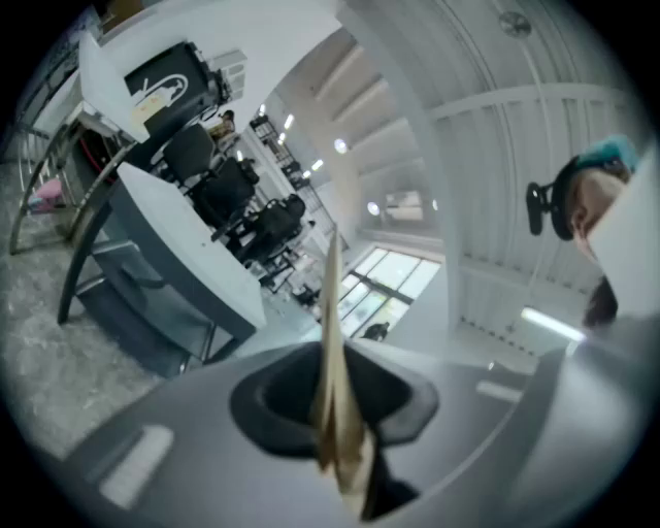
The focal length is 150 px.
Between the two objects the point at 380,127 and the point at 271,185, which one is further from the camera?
the point at 271,185

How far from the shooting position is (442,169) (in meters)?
1.177

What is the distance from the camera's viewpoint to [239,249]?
1192 mm

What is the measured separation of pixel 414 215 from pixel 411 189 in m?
0.916

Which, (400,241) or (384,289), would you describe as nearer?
(384,289)

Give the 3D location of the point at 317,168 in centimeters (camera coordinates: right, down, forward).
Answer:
(-61.0, -395.0, 582.7)

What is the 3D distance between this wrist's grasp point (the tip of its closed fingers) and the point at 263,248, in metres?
1.311

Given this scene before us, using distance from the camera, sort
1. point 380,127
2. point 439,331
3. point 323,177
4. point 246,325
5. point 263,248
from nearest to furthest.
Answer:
point 246,325 < point 263,248 < point 439,331 < point 380,127 < point 323,177

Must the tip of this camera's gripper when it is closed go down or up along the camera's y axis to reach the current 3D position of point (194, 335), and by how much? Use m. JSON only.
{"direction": "down", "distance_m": 0.285}

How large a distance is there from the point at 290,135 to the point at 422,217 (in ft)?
19.495

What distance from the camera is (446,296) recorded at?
3402 millimetres

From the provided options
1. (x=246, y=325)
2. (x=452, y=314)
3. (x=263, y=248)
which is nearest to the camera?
(x=246, y=325)

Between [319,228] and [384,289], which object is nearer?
[384,289]

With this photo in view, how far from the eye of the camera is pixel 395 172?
191.36 inches

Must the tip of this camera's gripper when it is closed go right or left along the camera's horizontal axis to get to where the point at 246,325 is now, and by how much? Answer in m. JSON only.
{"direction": "left", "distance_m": 0.299}

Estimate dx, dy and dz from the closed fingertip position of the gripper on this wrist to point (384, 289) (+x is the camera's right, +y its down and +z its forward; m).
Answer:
(1.767, 0.814, 4.975)

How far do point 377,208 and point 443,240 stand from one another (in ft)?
16.371

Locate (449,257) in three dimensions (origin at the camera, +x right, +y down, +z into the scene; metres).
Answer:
(1.615, -0.090, 1.846)

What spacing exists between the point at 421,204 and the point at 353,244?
11.564 ft

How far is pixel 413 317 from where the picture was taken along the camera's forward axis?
355.5 centimetres

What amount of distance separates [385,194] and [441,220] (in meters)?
4.916

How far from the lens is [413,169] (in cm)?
427.5

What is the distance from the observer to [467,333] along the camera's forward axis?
254.9cm

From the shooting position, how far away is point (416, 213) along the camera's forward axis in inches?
193.87

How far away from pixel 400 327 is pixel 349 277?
3.154 metres

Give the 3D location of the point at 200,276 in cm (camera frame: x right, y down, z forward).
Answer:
(-39.0, 3.9, 38.1)

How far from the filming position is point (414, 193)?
14.631 ft
